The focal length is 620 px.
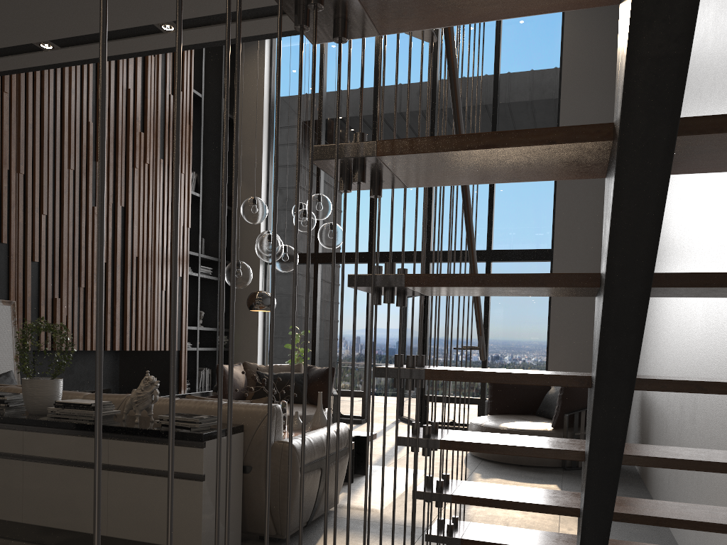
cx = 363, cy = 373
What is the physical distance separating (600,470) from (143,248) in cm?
682

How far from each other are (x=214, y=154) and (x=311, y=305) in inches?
103

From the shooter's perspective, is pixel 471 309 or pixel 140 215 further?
pixel 471 309

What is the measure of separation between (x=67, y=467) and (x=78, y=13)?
2233mm

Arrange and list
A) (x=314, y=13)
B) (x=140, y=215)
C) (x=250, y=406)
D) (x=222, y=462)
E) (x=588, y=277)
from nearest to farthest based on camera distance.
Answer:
(x=314, y=13), (x=588, y=277), (x=222, y=462), (x=250, y=406), (x=140, y=215)

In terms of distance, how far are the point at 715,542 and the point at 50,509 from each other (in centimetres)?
338

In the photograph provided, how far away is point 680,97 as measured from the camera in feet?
2.71

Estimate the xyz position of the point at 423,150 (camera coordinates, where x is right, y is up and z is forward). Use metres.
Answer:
(0.11, 0.41, 1.14)

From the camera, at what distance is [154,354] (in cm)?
785

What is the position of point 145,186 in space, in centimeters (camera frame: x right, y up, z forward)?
(-255, 219, 727)

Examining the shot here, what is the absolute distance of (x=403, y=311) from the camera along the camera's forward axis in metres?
9.70

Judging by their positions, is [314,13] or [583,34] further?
[583,34]

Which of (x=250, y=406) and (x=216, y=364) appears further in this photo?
(x=216, y=364)

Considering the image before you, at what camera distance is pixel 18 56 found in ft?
10.9

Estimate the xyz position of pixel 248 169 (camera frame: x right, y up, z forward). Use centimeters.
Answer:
(-175, 311, 948)

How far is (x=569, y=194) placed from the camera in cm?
803

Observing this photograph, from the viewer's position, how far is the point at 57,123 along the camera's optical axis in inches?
237

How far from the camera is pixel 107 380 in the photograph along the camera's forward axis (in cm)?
749

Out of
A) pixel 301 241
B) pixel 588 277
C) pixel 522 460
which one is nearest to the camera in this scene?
pixel 588 277

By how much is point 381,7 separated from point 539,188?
26.0 feet

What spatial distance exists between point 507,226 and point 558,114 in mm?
1553

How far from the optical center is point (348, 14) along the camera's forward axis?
3.57 feet

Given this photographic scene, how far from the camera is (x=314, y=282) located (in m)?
9.37
